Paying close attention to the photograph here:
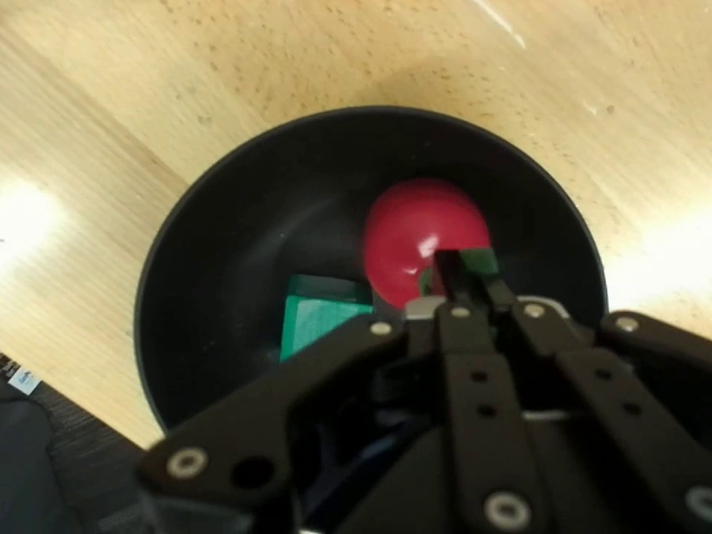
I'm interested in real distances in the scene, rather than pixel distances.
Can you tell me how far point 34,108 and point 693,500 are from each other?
0.271 metres

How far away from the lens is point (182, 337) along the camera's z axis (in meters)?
0.217

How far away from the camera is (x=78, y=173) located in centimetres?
25.0

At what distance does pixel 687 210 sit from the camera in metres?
0.248

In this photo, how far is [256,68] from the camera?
236mm

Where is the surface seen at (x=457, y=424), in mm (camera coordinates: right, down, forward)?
(16, 24, 82)

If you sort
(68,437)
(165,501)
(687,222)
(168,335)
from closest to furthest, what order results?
1. (165,501)
2. (168,335)
3. (687,222)
4. (68,437)

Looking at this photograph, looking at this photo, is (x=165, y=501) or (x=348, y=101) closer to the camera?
(x=165, y=501)

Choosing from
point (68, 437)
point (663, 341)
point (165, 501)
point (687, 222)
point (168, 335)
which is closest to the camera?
point (165, 501)

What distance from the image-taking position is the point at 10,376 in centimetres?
112.5

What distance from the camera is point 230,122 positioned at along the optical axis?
24.3 cm

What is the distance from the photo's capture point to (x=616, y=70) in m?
0.232

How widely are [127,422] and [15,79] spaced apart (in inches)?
6.55

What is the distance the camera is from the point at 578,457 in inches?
3.31

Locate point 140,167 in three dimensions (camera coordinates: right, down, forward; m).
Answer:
(-0.096, -0.044, 0.249)

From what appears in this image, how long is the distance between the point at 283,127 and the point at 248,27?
0.228ft

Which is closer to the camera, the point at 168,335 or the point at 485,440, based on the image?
the point at 485,440

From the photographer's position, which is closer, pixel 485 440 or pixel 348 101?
pixel 485 440

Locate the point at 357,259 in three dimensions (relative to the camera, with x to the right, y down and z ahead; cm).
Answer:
(0.1, -0.3, 25.5)

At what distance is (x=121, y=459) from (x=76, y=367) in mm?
1052

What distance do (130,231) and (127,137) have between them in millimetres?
42

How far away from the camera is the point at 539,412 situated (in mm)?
95
